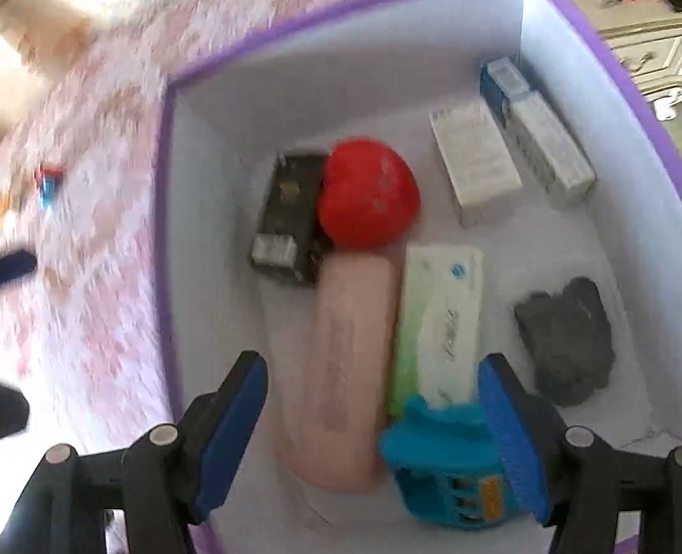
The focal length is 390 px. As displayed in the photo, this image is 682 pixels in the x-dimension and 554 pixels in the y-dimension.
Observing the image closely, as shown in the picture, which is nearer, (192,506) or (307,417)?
(192,506)

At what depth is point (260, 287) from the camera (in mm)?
280

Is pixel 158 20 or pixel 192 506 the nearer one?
pixel 192 506

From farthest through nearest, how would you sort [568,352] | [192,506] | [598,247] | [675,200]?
[598,247]
[568,352]
[675,200]
[192,506]

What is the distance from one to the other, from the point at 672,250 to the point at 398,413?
0.172 metres

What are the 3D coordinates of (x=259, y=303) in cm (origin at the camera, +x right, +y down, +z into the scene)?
(-5.8, 1.9, 27.3)

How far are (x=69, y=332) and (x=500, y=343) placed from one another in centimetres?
41.8

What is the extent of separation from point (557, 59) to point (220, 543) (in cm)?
31.7

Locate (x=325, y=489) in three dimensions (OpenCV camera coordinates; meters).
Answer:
(-0.013, 0.139, 0.231)

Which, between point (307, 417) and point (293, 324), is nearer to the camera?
point (307, 417)

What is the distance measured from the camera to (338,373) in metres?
0.217

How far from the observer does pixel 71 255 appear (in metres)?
0.384

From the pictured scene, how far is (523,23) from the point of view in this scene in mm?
206

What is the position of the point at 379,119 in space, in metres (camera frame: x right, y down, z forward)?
(0.029, -0.123, 0.288)

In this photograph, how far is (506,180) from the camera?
20.5 centimetres

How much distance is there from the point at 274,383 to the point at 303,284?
0.070 meters

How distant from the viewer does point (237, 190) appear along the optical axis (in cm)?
28.6

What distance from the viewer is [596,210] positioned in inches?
8.32

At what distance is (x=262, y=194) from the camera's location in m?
0.304

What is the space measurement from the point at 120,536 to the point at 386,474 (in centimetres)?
28.1

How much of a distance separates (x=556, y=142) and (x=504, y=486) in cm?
20.0

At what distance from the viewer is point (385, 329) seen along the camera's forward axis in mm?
220

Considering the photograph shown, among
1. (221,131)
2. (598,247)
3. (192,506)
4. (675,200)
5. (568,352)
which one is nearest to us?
(192,506)
